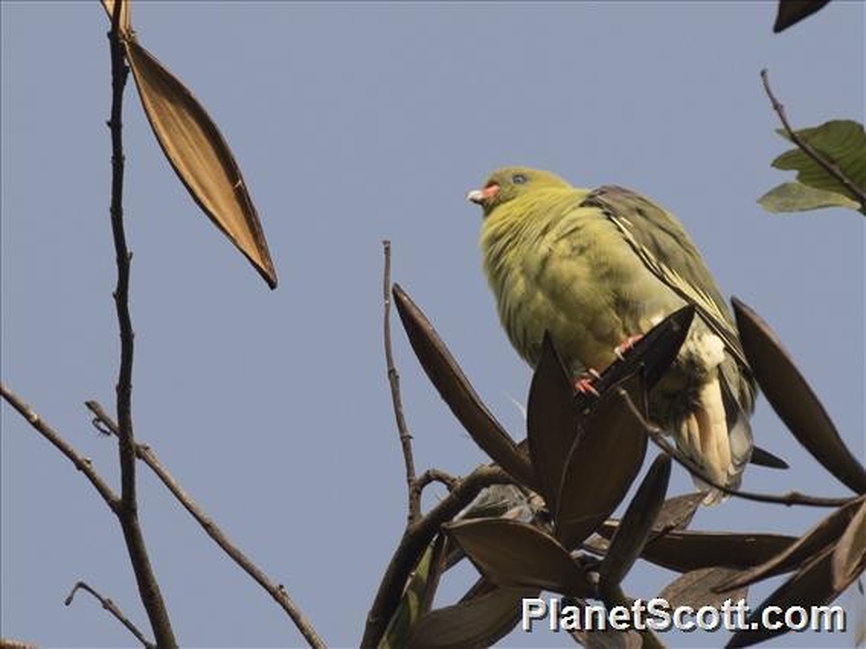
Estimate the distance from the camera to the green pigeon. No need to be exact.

1355mm.

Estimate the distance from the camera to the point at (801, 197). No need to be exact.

824mm.

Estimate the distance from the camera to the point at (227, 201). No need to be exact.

790mm.

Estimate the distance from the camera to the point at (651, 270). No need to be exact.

1367mm.

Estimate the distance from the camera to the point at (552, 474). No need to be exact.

772mm.

